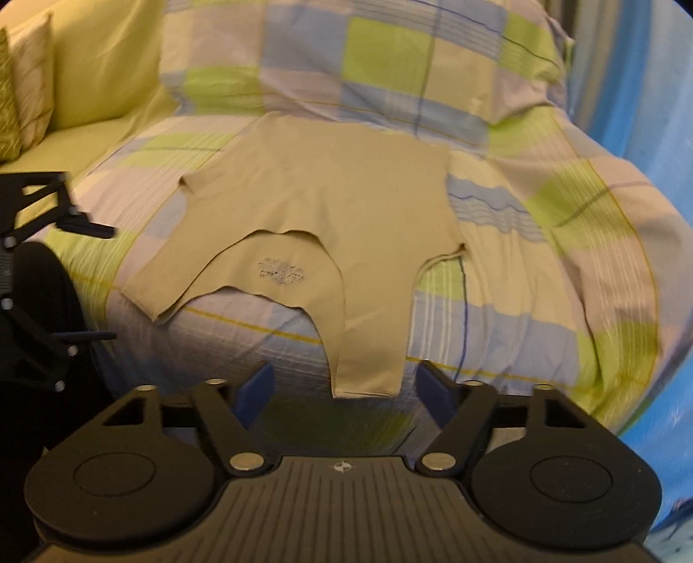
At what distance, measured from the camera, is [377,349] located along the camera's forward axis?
0.854 feet

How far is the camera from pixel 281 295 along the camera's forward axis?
0.27 metres

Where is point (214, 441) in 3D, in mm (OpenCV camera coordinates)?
(-29, 32, 62)

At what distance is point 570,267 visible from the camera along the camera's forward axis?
348mm

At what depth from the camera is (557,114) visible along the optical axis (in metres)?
0.46

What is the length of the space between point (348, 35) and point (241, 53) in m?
0.21

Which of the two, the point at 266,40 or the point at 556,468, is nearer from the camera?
the point at 556,468

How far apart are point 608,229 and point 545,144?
0.23m

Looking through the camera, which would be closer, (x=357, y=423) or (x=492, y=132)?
(x=357, y=423)

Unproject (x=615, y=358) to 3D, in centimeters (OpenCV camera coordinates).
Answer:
(29.4, 6.8, 25.6)

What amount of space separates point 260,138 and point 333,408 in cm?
42.9

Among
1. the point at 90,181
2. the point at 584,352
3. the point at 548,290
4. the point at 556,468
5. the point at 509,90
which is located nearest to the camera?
the point at 556,468

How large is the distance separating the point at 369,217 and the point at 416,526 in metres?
0.34

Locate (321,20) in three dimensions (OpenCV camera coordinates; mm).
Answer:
(-45, -520, 445)

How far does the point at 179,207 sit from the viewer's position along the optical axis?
32.6 cm

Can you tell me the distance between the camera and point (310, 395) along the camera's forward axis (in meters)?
0.28

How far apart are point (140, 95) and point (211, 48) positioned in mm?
258

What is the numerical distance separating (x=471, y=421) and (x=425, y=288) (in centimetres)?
23.4

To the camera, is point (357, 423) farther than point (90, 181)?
No

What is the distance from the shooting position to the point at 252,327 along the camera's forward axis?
0.26 metres

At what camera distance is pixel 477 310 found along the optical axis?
0.29m

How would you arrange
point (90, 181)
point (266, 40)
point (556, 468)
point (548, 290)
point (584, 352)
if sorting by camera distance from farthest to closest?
point (266, 40) → point (90, 181) → point (548, 290) → point (584, 352) → point (556, 468)

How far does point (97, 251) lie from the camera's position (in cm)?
26.9
